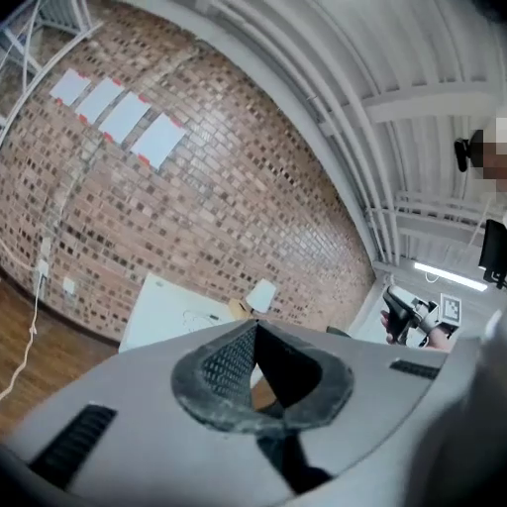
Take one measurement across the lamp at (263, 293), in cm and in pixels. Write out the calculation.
Actual size ≈ 19.6 cm
Opposite edges: (253, 308), (271, 284)
Size in the image = √((271 - 253)² + (308 - 284)²) = 30 px
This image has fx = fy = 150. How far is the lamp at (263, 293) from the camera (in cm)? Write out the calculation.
Depth = focal length · actual size / size in the image = 150 · 19.6 / 30 = 98.0 cm
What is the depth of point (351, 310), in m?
2.737
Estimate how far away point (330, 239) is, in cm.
170.8
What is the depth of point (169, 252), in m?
0.923
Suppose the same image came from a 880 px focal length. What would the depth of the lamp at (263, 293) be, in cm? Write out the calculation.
Depth = focal length · actual size / size in the image = 880 · 19.6 / 30 = 574.9 cm
